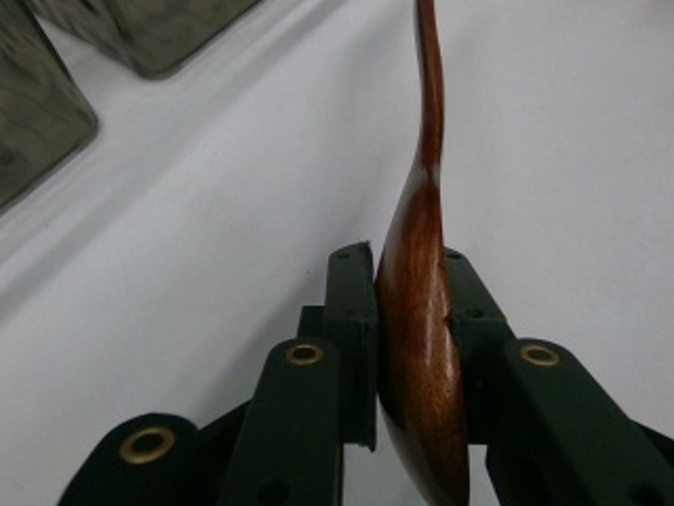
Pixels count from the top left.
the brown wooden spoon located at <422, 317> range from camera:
77 mm
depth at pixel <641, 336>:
137 mm
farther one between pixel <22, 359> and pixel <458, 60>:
pixel <458, 60>
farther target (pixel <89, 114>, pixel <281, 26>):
pixel <281, 26>
